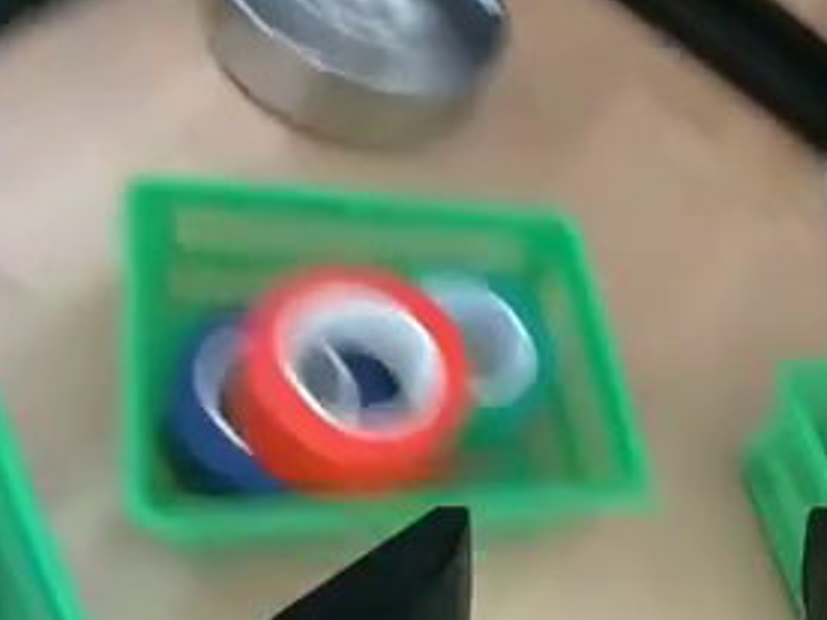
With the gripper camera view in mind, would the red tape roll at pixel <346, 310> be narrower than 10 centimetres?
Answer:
yep
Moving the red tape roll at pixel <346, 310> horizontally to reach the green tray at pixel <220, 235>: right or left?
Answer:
left
